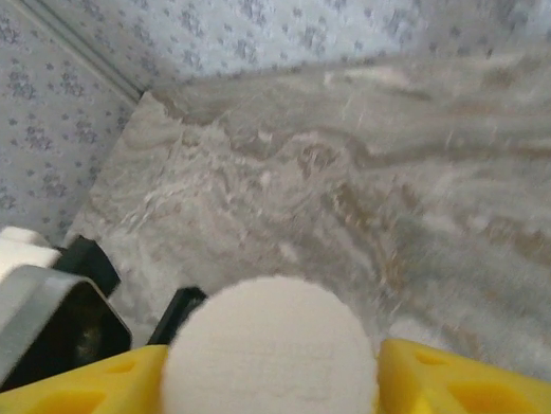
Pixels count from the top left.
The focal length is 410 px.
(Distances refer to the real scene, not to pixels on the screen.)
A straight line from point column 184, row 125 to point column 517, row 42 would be 46 cm long.
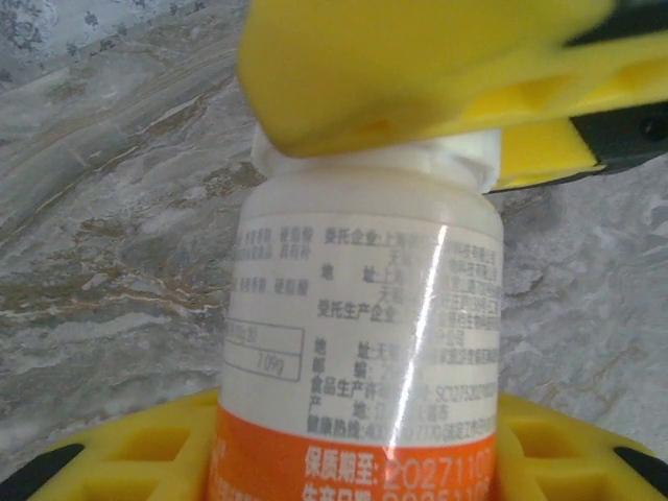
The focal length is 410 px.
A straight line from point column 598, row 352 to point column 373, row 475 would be 30 cm long.
